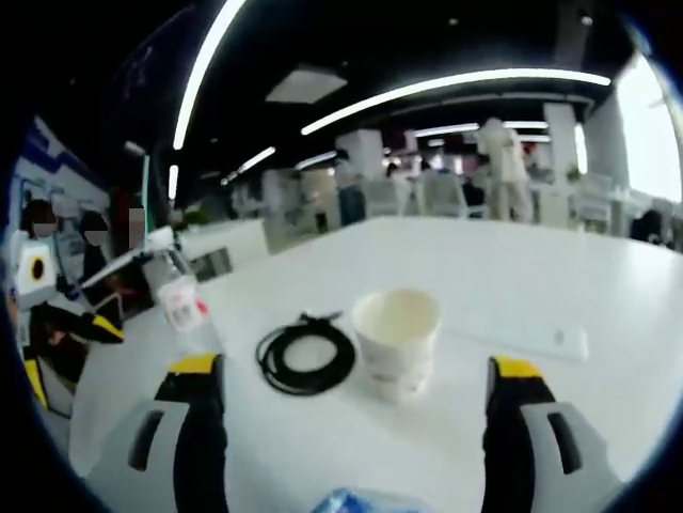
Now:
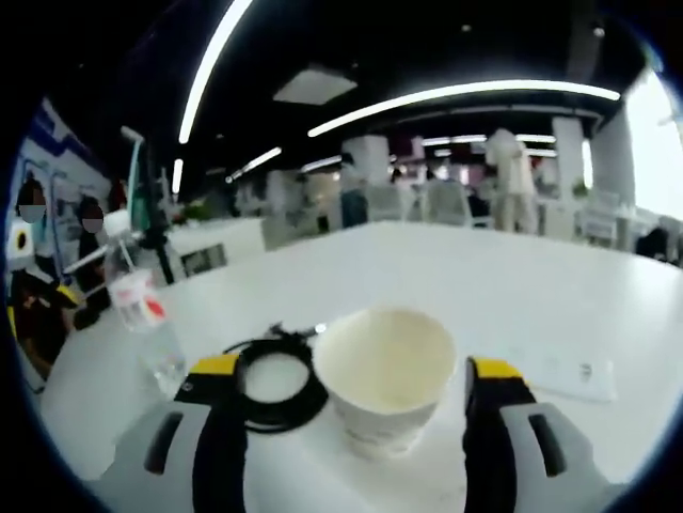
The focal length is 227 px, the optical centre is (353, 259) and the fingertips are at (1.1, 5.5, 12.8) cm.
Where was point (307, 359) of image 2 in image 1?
[334, 336]
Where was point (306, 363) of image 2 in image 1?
[333, 340]
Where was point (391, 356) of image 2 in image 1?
[400, 324]
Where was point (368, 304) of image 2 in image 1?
[378, 290]
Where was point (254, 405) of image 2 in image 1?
[294, 375]
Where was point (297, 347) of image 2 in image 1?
[323, 329]
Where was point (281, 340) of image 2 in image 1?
[307, 325]
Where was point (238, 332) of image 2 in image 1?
[268, 324]
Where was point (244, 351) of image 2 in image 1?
[280, 336]
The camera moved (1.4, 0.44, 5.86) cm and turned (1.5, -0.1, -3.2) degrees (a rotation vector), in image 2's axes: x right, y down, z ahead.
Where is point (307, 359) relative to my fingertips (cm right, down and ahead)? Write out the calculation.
Match in image 1: (334, 336)
Lens distortion: too large to triangulate
Depth by eye ≈ 19.0 cm
Right of the camera ≈ -4.1 cm
Down from the camera ≈ 9.1 cm
Offset = (right, down, depth) − fingertips = (-4.1, 9.1, 19.0) − (1.1, 5.5, 12.8) = (-5.2, 3.6, 6.2) cm
If I closed now, would that point be between the fingertips? no
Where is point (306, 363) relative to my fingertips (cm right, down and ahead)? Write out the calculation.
Match in image 1: (333, 340)
Lens distortion: too large to triangulate
Depth by eye ≈ 18.8 cm
Right of the camera ≈ -4.2 cm
Down from the camera ≈ 9.5 cm
Offset = (right, down, depth) − fingertips = (-4.2, 9.5, 18.8) − (1.1, 5.5, 12.8) = (-5.3, 4.0, 6.0) cm
If I closed now, would that point be between the fingertips? no
